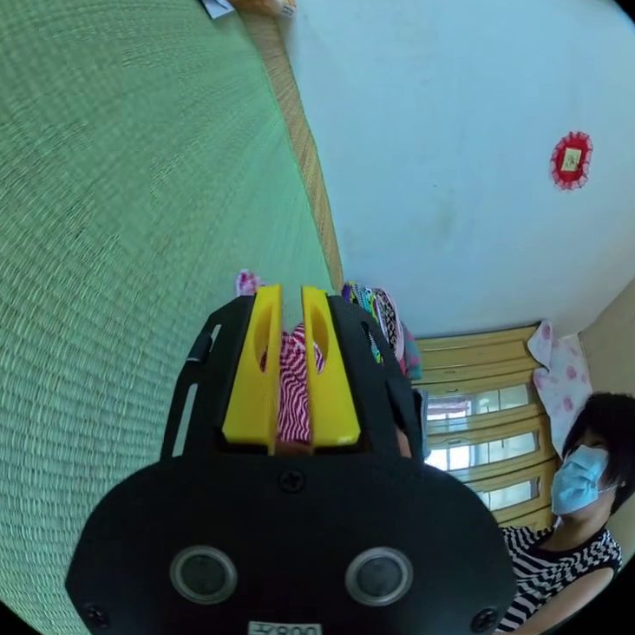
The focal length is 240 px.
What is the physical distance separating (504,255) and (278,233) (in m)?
1.432

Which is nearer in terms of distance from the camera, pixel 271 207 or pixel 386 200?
pixel 271 207

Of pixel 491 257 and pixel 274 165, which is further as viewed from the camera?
pixel 491 257

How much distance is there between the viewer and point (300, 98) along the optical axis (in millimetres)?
574

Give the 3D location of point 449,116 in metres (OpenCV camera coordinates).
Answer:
(0.476, -0.665, 0.588)

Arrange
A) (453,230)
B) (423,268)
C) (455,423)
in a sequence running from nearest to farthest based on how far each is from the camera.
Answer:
(453,230), (423,268), (455,423)

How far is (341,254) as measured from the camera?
1278mm

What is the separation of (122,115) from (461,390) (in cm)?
233.2

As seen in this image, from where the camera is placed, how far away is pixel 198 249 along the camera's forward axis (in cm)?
19.5

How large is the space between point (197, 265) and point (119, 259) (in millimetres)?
79

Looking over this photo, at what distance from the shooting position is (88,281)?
9.7 cm

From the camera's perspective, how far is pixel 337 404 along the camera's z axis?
2.88 inches

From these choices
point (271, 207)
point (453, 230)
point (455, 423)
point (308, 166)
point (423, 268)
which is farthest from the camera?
point (455, 423)

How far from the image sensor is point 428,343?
2118 millimetres

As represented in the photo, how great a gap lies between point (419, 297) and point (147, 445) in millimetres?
1713

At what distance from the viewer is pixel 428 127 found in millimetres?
640

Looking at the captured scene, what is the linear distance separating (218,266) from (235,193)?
0.333 ft

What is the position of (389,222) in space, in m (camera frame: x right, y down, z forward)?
(0.346, -0.437, 1.064)

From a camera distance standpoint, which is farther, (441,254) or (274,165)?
(441,254)

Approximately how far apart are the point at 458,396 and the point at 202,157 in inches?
89.06

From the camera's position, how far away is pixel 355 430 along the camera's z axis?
67 mm

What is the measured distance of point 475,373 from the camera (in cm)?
186.0

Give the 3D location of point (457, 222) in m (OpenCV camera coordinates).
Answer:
(0.688, -0.442, 1.021)
